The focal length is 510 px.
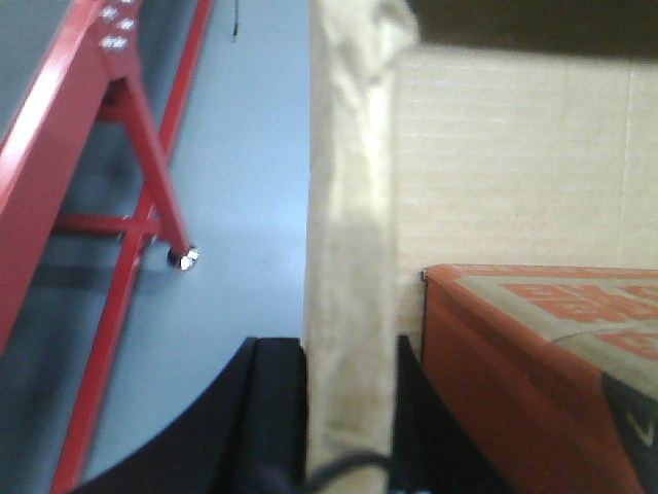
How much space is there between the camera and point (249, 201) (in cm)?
105.4

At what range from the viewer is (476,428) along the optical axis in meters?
0.24

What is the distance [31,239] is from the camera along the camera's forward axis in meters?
0.59

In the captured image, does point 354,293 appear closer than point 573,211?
Yes

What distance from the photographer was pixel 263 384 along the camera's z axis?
93 mm

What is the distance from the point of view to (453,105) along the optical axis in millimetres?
261

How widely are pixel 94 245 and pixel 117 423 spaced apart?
36.3 cm

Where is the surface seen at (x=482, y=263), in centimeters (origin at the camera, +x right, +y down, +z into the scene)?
(8.5, 2.0, 26.2)

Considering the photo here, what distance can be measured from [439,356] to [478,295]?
4.3cm

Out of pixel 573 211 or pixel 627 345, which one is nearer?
pixel 627 345

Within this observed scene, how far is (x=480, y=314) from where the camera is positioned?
225 millimetres

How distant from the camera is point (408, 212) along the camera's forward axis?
263 mm

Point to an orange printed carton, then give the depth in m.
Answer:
[535, 350], 0.192 m

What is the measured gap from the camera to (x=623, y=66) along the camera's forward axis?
27.1cm

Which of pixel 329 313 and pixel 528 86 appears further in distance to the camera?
pixel 528 86

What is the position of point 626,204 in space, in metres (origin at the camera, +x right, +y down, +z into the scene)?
(0.163, -0.011, 0.271)

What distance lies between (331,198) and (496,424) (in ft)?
0.62

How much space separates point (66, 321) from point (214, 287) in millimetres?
302
